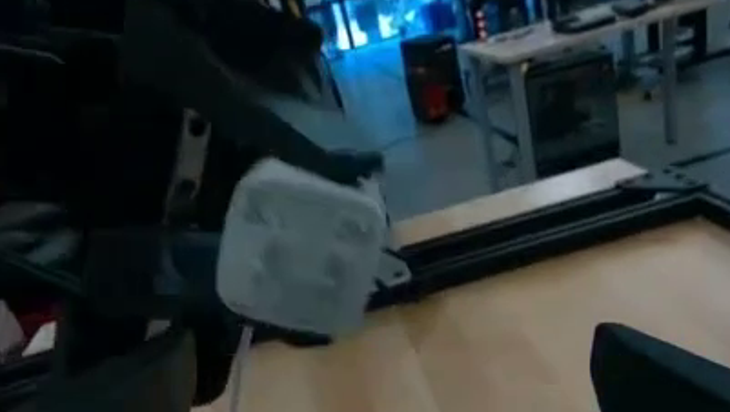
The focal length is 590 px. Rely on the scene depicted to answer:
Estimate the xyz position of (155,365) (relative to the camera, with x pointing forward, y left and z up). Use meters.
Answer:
(0.083, 0.031, -0.023)

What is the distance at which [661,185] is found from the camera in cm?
59.7

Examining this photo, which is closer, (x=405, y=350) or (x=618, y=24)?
(x=405, y=350)

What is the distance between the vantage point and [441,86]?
4.291m

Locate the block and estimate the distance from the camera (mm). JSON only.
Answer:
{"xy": [301, 247], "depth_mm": 122}

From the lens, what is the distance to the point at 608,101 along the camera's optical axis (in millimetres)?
3108

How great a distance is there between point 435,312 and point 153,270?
14.94 inches

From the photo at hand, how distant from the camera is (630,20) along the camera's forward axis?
2.413 metres

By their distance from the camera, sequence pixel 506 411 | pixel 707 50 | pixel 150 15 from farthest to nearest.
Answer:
pixel 707 50
pixel 506 411
pixel 150 15

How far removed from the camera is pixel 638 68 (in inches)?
151.77

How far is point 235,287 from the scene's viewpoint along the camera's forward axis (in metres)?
0.122

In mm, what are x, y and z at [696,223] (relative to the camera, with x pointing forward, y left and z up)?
(552, -302, -17)

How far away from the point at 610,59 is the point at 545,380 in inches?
117.60

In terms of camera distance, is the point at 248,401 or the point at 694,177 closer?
the point at 248,401

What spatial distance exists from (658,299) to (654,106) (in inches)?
133.73

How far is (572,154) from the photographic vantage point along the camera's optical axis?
3.068 meters

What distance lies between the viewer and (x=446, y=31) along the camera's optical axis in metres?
4.497

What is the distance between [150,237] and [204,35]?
0.199 feet
